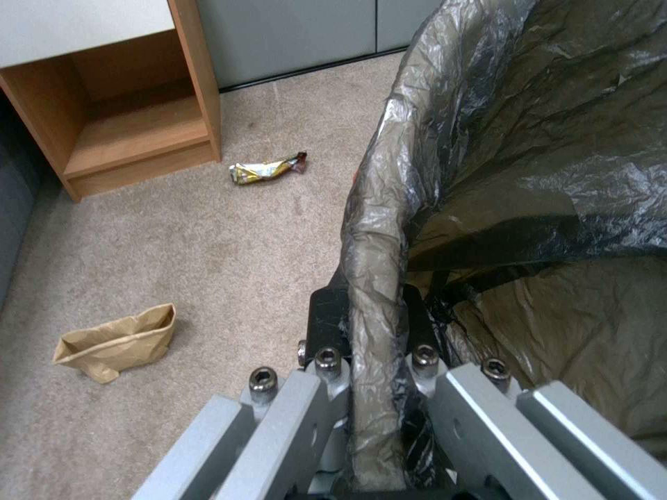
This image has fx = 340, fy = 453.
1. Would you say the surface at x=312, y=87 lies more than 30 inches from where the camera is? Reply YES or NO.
YES
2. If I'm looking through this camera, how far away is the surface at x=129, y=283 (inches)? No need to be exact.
31 inches
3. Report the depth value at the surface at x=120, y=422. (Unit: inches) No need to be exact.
24 inches
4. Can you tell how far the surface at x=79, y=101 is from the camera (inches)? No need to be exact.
41 inches
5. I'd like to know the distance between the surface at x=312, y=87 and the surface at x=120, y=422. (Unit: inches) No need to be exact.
36 inches
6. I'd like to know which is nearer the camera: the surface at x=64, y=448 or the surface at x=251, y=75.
the surface at x=64, y=448
